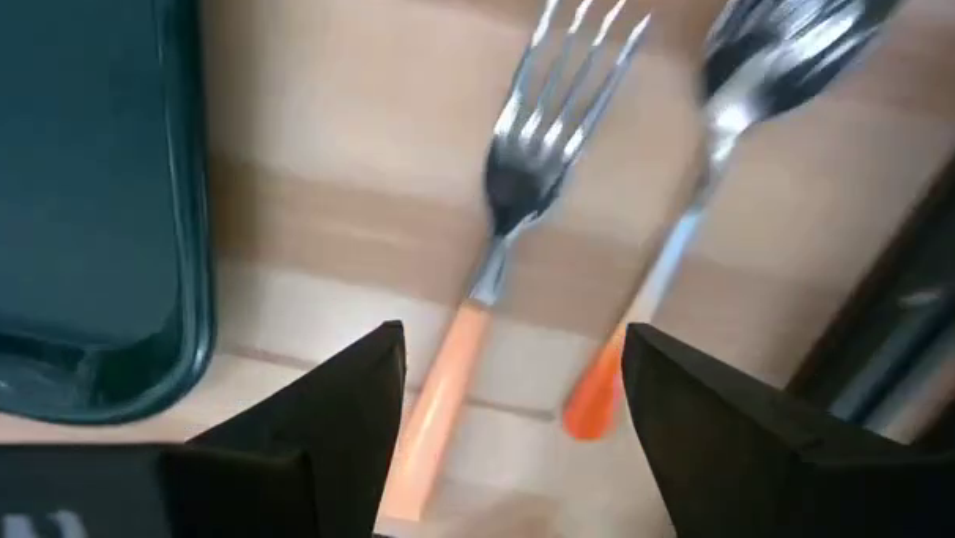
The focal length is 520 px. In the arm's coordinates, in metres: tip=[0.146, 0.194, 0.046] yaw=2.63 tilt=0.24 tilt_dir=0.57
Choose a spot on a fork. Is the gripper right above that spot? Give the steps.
Fork: at (501, 221)
Spot straight below the gripper: (523, 216)
Error right in the image ~ -0.006 m
Error up in the image ~ -0.001 m
Image right, in the arm's axes = (cos(yaw), sin(yaw)) = (cos(2.63), sin(2.63)) = (-0.872, 0.490)
Image up, in the arm's axes = (-sin(yaw), cos(yaw)) = (-0.490, -0.872)
Move = error right * image right + error up * image up = -0.006 * (-0.872, 0.490) + (-0.001) * (-0.490, -0.872) = (0.006, -0.002) m
Goal = tip + move = (0.146, 0.194) + (0.006, -0.002) = (0.152, 0.192) m
Distance to move = sqrt(0.006**2 + (-0.002)**2) = 0.006 m
Lined up (within 0.02 m)? 0.006 < 0.02, so yes
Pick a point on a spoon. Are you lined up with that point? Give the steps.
Spoon: at (714, 144)
Spot straight below the gripper: (523, 216)
Error right in the image ~ 0.051 m
Error up in the image ~ 0.025 m
Image right, in the arm's axes = (cos(yaw), sin(yaw)) = (cos(2.63), sin(2.63)) = (-0.872, 0.490)
Image up, in the arm's axes = (-sin(yaw), cos(yaw)) = (-0.490, -0.872)
Move = error right * image right + error up * image up = 0.051 * (-0.872, 0.490) + 0.025 * (-0.490, -0.872) = (-0.057, 0.003) m
Goal = tip + move = (0.146, 0.194) + (-0.057, 0.003) = (0.089, 0.197) m
Distance to move = sqrt((-0.057)**2 + 0.003**2) = 0.057 m
Lined up (within 0.02 m)? 0.057 >= 0.02, so no
